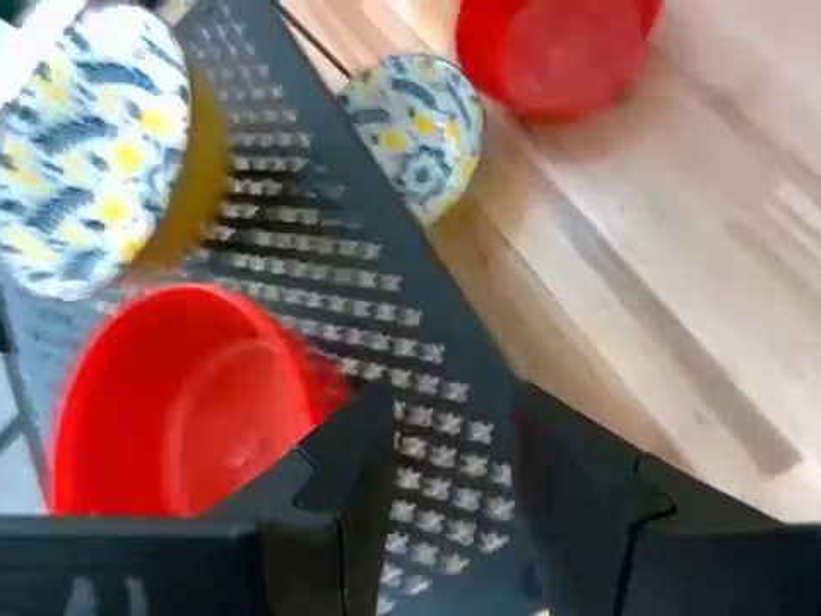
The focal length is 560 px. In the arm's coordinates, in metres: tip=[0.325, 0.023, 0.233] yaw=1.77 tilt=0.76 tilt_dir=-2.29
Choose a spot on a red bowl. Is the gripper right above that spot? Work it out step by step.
Red bowl: at (202, 392)
Going straight down, the gripper lands at: (637, 431)
Offset right in the picture ≈ -0.137 m
Offset up in the picture ≈ 0.013 m
Picture right, in the arm's axes = (cos(yaw), sin(yaw)) = (cos(1.77), sin(1.77)) = (-0.198, 0.980)
Picture up, in the arm's axes = (-sin(yaw), cos(yaw)) = (-0.980, -0.198)
Move = offset right × picture right + offset up × picture up = -0.137 × (-0.198, 0.980) + 0.013 × (-0.980, -0.198) = (0.014, -0.137) m
New position = tip + move = (0.325, 0.023) + (0.014, -0.137) = (0.339, -0.114) m
Distance to move = √(0.014² + (-0.137)²) = 0.138 m
Lined up (within 0.02 m)? 0.138 ≥ 0.02, so no
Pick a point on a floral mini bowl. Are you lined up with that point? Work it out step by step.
Floral mini bowl: at (411, 101)
Going straight down, the gripper lands at: (637, 431)
Offset right in the picture ≈ -0.115 m
Offset up in the picture ≈ 0.214 m
Picture right, in the arm's axes = (cos(yaw), sin(yaw)) = (cos(1.77), sin(1.77)) = (-0.198, 0.980)
Picture up, in the arm's axes = (-sin(yaw), cos(yaw)) = (-0.980, -0.198)
Move = offset right × picture right + offset up × picture up = -0.115 × (-0.198, 0.980) + 0.214 × (-0.980, -0.198) = (-0.187, -0.155) m
New position = tip + move = (0.325, 0.023) + (-0.187, -0.155) = (0.138, -0.132) m
Distance to move = √((-0.187)² + (-0.155)²) = 0.243 m
Lined up (within 0.02 m)? 0.243 ≥ 0.02, so no
